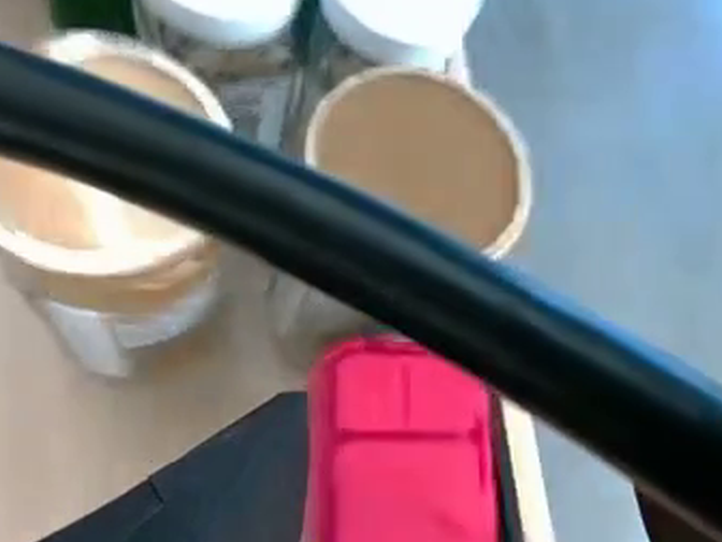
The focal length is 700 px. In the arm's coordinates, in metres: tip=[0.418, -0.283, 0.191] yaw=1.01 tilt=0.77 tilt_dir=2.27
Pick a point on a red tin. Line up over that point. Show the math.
Red tin: pixel (405, 459)
Spot straight below the gripper: (364, 475)
Gap right in the picture ~ 0.010 m
Gap up in the picture ~ 0.005 m
Picture right, in the arm's axes = (cos(yaw), sin(yaw)) = (cos(1.01), sin(1.01)) = (0.532, 0.847)
Picture up, in the arm's axes = (-sin(yaw), cos(yaw)) = (-0.847, 0.532)
Move = gap right * picture right + gap up * picture up = 0.010 * (0.532, 0.847) + 0.005 * (-0.847, 0.532) = (0.001, 0.011) m
New position = tip + move = (0.418, -0.283) + (0.001, 0.011) = (0.419, -0.272) m
Distance to move = sqrt(0.001**2 + 0.011**2) = 0.011 m
Lined up before the move (within 0.02 m)? 0.011 < 0.02, so yes
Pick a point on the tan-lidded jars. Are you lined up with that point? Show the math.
Tan-lidded jars: pixel (415, 160)
Spot straight below the gripper: (364, 475)
Gap right in the picture ~ 0.003 m
Gap up in the picture ~ 0.073 m
Picture right, in the arm's axes = (cos(yaw), sin(yaw)) = (cos(1.01), sin(1.01)) = (0.532, 0.847)
Picture up, in the arm's axes = (-sin(yaw), cos(yaw)) = (-0.847, 0.532)
Move = gap right * picture right + gap up * picture up = 0.003 * (0.532, 0.847) + 0.073 * (-0.847, 0.532) = (-0.060, 0.041) m
New position = tip + move = (0.418, -0.283) + (-0.060, 0.041) = (0.358, -0.242) m
Distance to move = sqrt((-0.060)**2 + 0.041**2) = 0.073 m
Lined up (within 0.02 m)? 0.073 >= 0.02, so no
